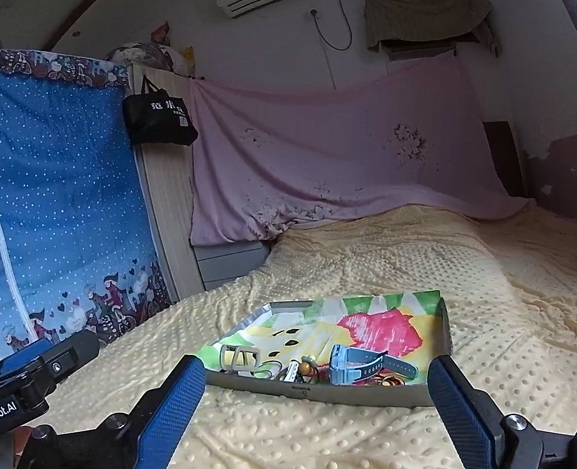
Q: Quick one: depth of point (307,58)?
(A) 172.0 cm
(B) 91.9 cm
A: (A)
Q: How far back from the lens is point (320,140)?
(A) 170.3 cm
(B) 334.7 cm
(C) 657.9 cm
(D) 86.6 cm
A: (A)
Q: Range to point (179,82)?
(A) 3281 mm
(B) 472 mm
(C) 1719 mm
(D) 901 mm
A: (C)
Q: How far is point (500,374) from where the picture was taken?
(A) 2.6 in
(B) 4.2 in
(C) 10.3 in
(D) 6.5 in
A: (C)
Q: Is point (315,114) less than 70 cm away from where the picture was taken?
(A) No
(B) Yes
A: (A)
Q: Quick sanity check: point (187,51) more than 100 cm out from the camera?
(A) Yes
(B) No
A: (A)
